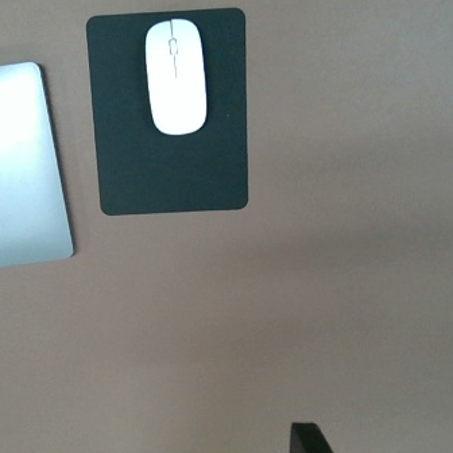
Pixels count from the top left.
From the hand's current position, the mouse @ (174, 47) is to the right.
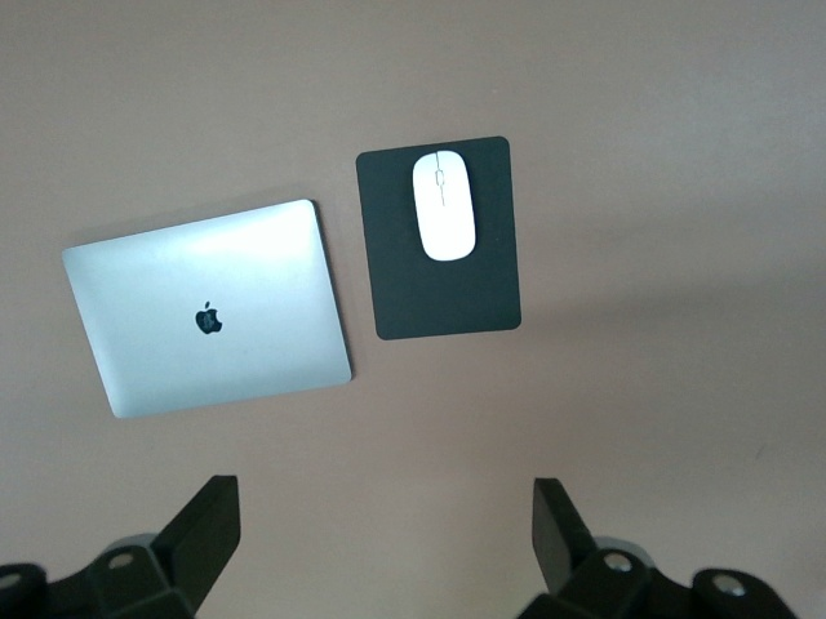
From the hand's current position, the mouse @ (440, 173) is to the right.
